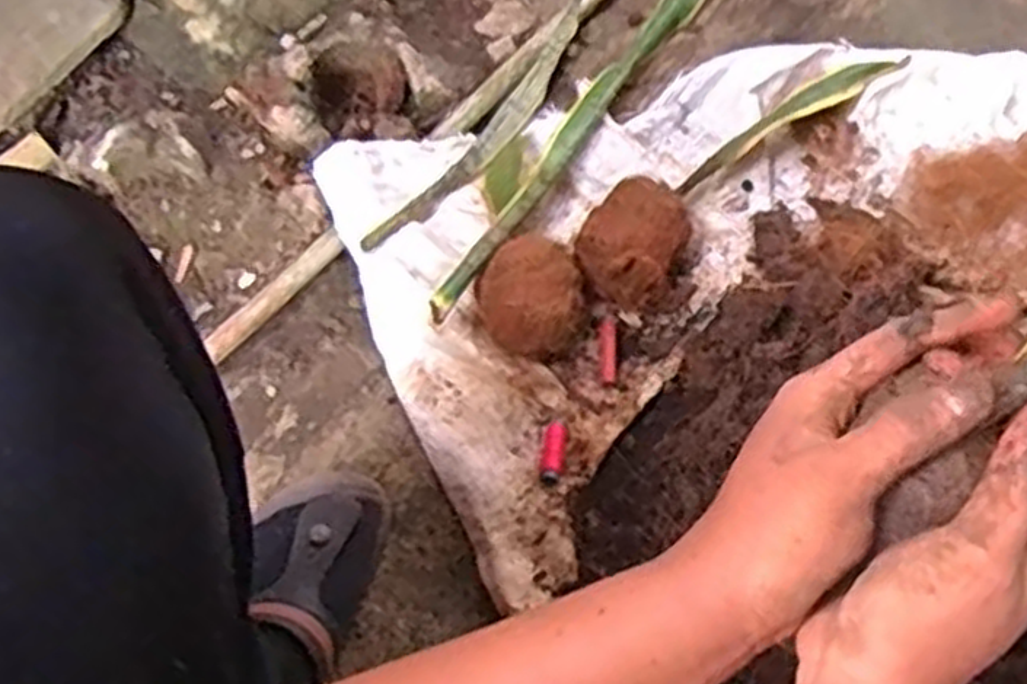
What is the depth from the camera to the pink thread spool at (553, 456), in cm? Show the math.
Edges: (557, 421), (548, 483)
Physical size parallel to the image plane ≈ 5.0 cm
Size in pixels = √((557 − 548)² + (483 − 421)²) = 63 px
Focal length ≈ 1010 px
Distance = focal length × physical size / size in pixels = 1010 × 5.0 / 63 = 80.2 cm
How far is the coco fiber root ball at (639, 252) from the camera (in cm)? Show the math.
Edges: (660, 181), (600, 301)
Physical size parallel to the image plane ≈ 11.2 cm
Size in pixels = √((660 − 600)² + (301 − 181)²) = 134 px
Distance = focal length × physical size / size in pixels = 1010 × 11.2 / 134 = 84.4 cm
